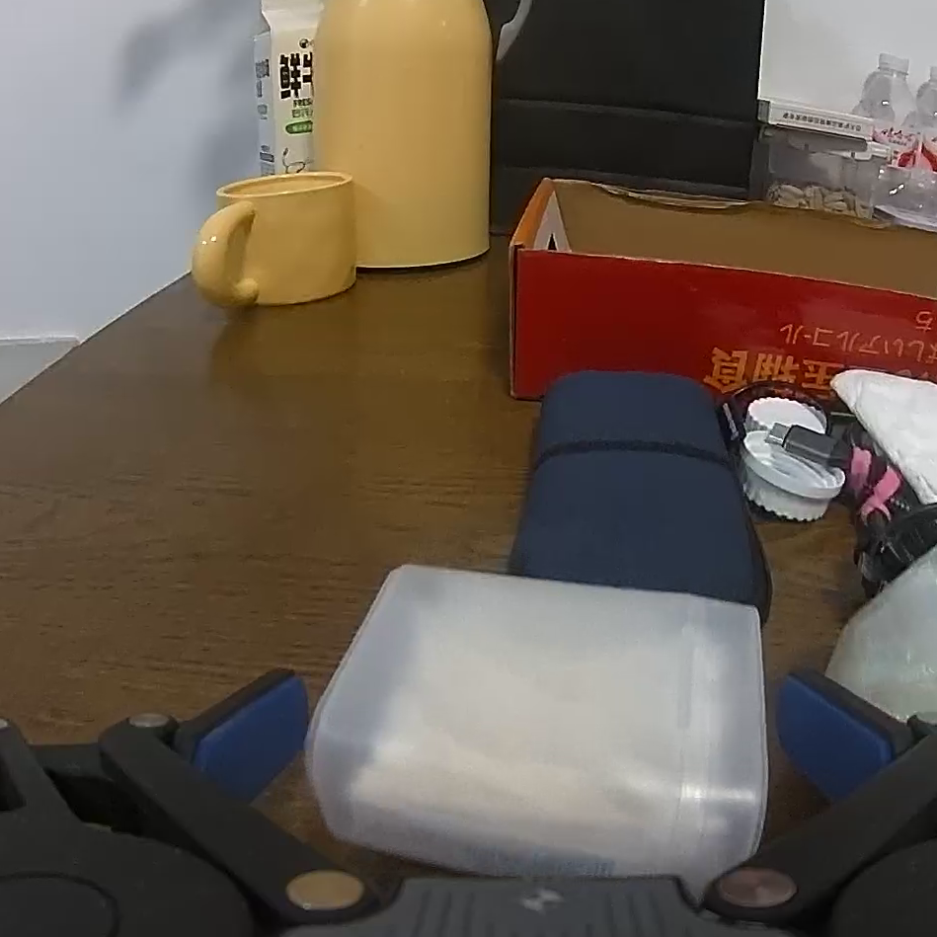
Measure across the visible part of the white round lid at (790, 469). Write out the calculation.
Actual size ≈ 3.8 cm
Endpoints: (744, 445), (836, 493)
Size in pixels = √((836 - 744)² + (493 - 445)²) = 104 px
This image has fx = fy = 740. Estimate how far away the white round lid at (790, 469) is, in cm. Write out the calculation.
Distance = focal length × actual size / size in pixels = 740 × 3.8 / 104 = 27.0 cm
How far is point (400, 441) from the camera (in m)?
0.301
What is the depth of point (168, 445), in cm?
29.2
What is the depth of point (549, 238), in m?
0.403
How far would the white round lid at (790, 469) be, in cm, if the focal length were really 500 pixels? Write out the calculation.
Distance = focal length × actual size / size in pixels = 500 × 3.8 / 104 = 18.3 cm
